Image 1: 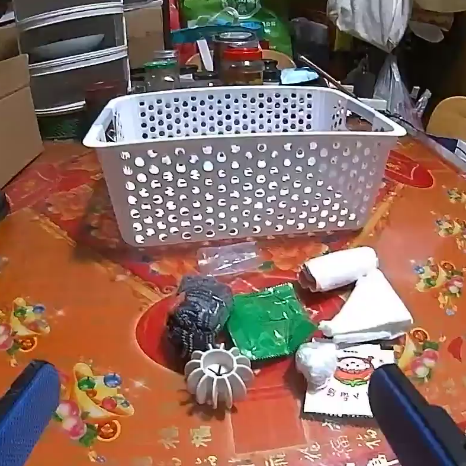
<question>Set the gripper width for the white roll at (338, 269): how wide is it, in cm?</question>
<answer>3.3 cm</answer>
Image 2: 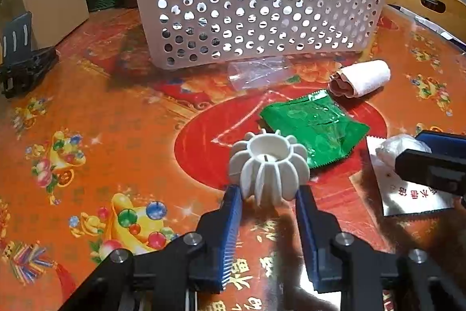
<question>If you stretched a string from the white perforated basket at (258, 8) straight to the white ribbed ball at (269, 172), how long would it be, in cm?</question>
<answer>16.1 cm</answer>
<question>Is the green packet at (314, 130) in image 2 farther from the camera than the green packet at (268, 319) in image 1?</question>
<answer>no</answer>
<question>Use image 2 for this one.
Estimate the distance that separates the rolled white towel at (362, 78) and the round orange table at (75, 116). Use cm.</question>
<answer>28.2 cm</answer>
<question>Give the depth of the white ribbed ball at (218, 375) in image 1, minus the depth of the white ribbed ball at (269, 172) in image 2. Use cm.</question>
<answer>10.5 cm</answer>
